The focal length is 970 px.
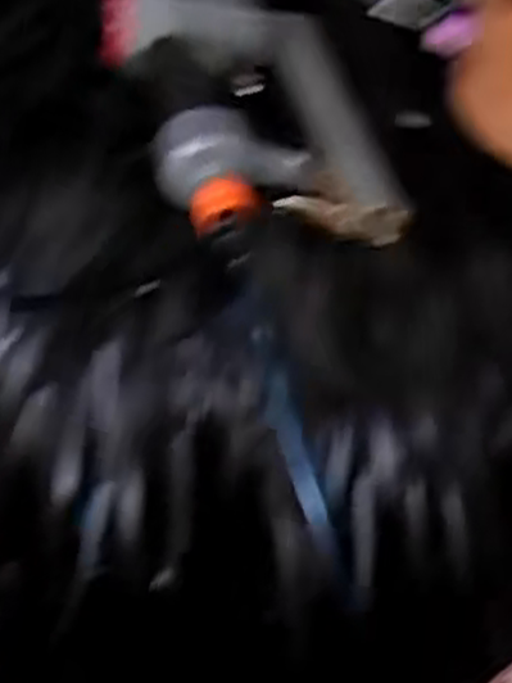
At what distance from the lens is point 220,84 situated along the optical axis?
67.2 centimetres

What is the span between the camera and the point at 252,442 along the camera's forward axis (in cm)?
52.1

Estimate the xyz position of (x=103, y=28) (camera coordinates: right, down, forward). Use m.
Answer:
(-0.099, -0.202, 0.659)

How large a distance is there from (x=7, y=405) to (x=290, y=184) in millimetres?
216

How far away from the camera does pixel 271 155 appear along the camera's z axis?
60.0cm

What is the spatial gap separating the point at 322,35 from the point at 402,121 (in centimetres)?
10.2

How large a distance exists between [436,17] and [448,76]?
0.161ft

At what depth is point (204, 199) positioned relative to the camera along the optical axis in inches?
21.98

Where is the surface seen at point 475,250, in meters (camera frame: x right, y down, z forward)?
(0.131, -0.053, 0.588)

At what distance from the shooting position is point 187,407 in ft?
1.794

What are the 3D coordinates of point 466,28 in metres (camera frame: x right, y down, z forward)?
(0.135, -0.199, 0.646)

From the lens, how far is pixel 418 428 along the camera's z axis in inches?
20.81

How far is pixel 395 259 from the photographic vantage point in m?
0.590

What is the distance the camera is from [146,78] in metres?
0.672

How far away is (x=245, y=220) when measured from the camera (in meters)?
0.548
